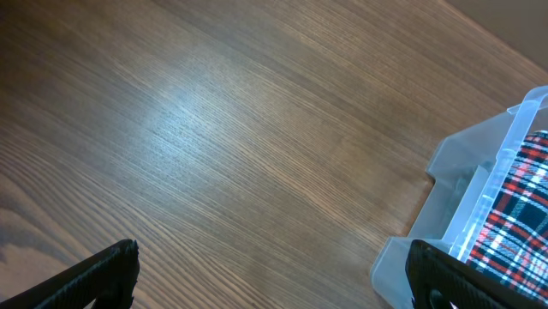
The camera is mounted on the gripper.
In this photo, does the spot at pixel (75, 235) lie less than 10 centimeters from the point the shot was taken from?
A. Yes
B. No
B
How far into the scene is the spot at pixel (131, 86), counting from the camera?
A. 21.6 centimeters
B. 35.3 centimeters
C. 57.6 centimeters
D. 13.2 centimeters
B
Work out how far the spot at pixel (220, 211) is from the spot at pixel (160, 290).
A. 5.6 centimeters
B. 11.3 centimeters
B
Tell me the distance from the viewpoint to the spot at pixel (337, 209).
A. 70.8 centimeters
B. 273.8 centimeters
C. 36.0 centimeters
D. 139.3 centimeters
C
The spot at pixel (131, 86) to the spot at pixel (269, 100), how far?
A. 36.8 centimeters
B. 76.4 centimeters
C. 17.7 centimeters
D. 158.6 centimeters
C
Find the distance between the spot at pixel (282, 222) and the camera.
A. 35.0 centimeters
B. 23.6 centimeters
A
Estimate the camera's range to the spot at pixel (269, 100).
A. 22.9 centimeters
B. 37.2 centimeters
B
